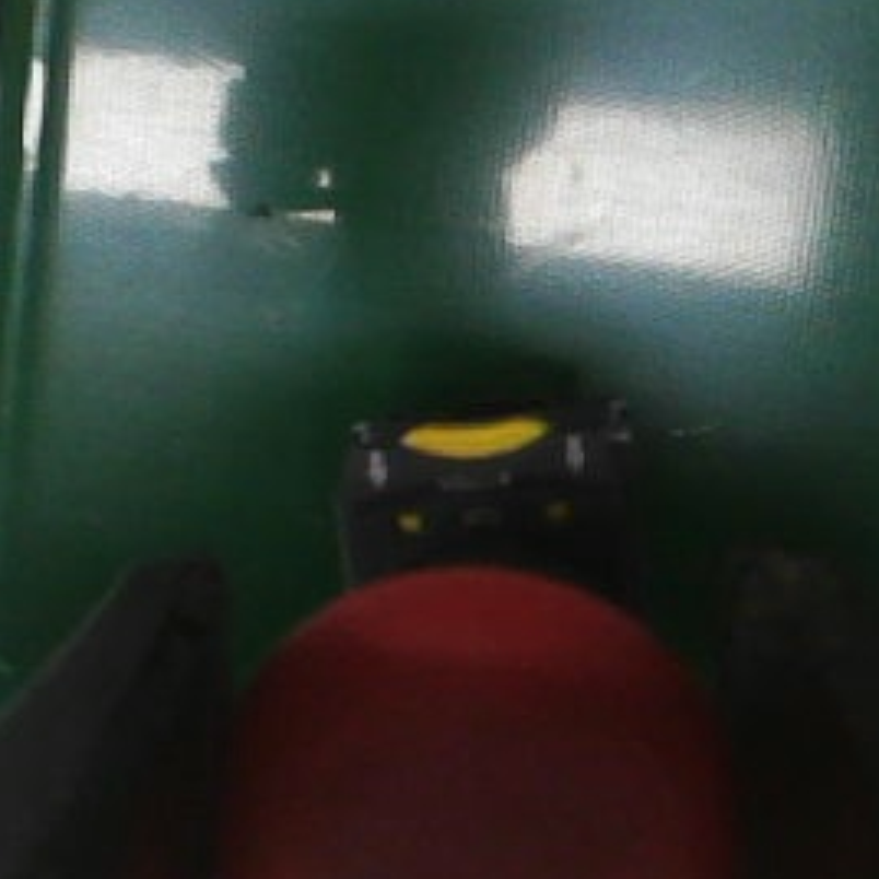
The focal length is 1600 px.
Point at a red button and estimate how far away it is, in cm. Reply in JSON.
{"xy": [480, 824], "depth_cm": 11.6}
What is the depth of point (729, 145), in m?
0.199
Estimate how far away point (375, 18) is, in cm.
19.6
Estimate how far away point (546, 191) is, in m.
0.199
